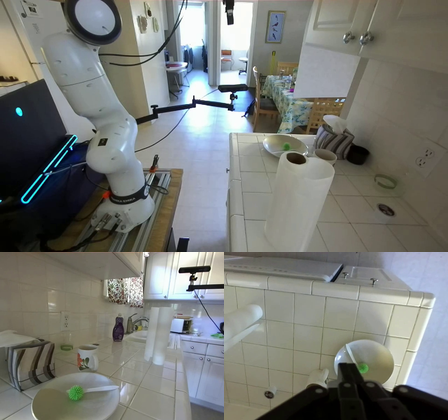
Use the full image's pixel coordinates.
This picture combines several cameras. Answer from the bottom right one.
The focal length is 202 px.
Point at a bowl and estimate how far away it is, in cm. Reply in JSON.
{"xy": [381, 356], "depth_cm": 73.0}
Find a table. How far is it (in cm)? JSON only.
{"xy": [305, 337], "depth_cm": 77.2}
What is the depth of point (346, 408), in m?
0.097
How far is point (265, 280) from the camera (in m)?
0.696
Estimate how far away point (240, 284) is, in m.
0.714
